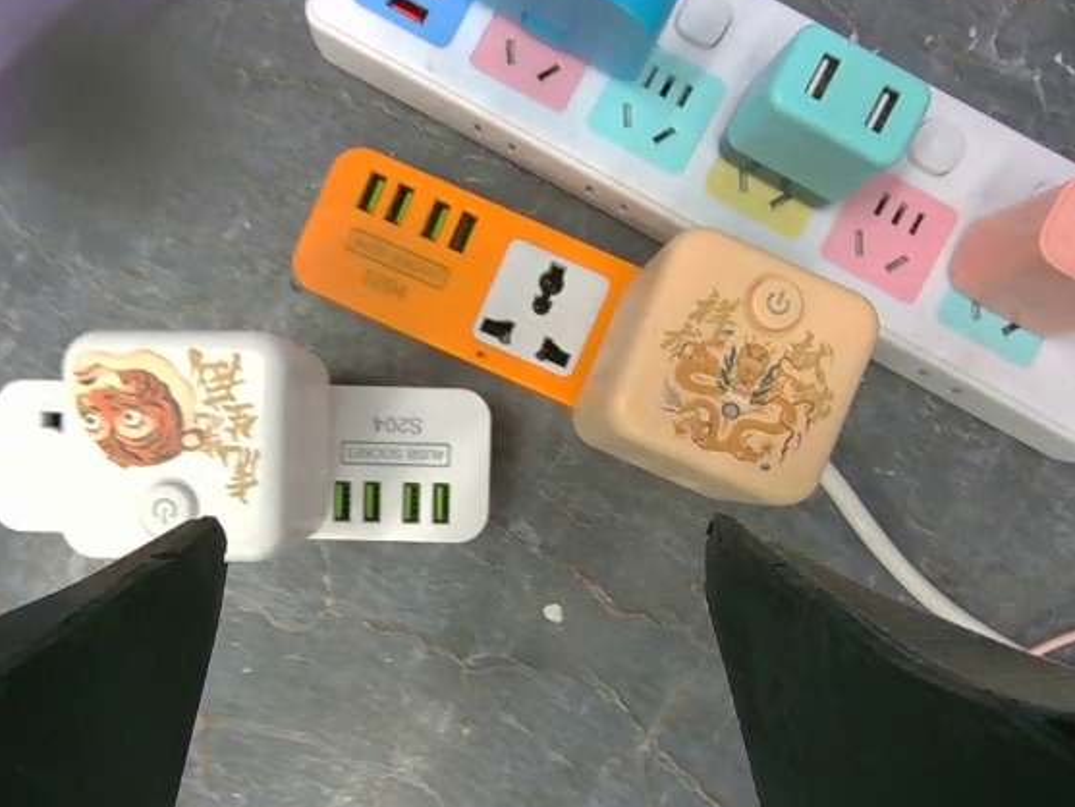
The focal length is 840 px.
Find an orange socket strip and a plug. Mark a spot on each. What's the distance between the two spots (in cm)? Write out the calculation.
Orange socket strip: at (410, 244), depth ~ 26.1 cm
Plug: at (834, 107), depth ~ 21.6 cm
Difference across the image ~ 11.7 cm
Depth difference = 26.1 - 21.6 = 4.5 cm
Distance = sqrt(difference across the image**2 + depth difference**2) = sqrt(11.7**2 + 4.5**2) = 12.5 cm
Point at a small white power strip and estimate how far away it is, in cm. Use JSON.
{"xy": [1068, 392], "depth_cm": 26.1}
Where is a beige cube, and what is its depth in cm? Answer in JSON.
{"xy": [728, 369], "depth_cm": 20.1}
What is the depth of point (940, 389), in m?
0.279
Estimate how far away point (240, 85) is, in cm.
29.2
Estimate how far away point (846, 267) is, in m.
0.261
